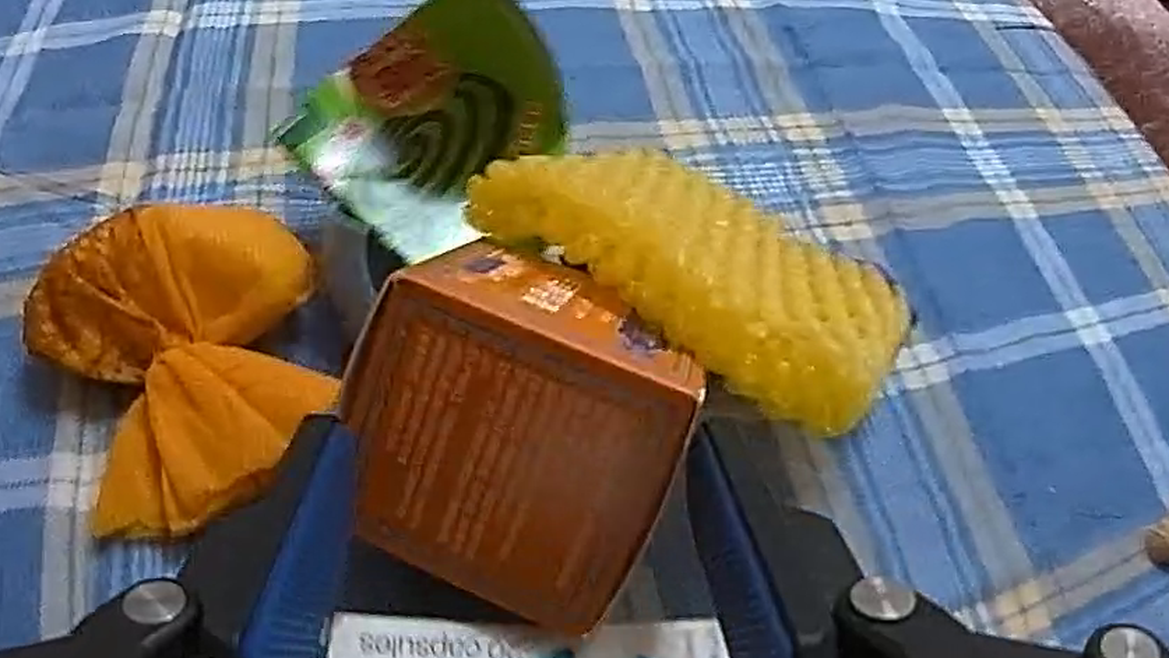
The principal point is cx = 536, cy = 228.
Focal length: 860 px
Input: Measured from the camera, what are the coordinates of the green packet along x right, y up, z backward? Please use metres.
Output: [-0.015, 0.025, -0.172]
